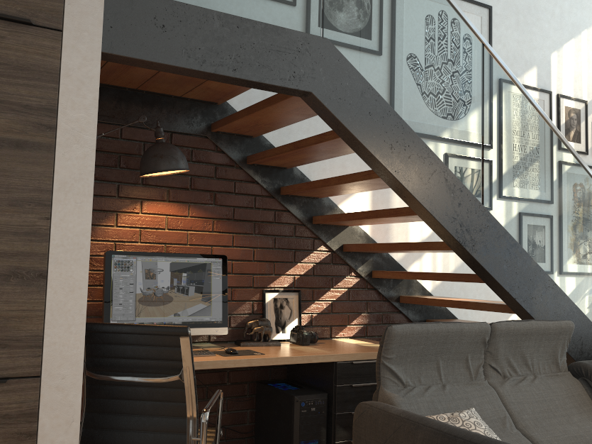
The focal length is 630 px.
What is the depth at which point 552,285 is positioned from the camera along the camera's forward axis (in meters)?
3.58

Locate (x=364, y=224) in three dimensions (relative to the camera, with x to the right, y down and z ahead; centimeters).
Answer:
(45, 2, 412)

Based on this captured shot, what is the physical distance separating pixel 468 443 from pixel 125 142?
242 centimetres

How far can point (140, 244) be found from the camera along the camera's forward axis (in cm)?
360

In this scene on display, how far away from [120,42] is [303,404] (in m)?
2.11

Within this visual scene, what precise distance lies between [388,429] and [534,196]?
5.71ft

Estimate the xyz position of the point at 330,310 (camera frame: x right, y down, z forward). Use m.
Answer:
(0.23, 0.59, 4.25)

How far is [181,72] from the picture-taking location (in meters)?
2.56

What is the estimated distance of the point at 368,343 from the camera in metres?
4.07

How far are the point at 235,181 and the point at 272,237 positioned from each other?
436 mm

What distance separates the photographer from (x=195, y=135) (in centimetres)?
381

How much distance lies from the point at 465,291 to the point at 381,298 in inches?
32.4

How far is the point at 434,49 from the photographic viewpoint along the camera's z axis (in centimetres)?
326

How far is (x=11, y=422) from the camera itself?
1.97 meters

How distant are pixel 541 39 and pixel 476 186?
9.24 ft

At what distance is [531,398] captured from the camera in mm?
3122

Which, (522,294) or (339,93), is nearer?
(339,93)

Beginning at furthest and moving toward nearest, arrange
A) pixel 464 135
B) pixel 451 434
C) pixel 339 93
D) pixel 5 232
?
1. pixel 464 135
2. pixel 339 93
3. pixel 451 434
4. pixel 5 232

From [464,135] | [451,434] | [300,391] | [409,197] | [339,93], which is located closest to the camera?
[451,434]

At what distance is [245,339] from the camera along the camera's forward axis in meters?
3.91

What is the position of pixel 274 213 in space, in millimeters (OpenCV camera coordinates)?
(-138, -53, 4067)

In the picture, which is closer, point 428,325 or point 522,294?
point 428,325

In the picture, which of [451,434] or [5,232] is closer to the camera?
[5,232]
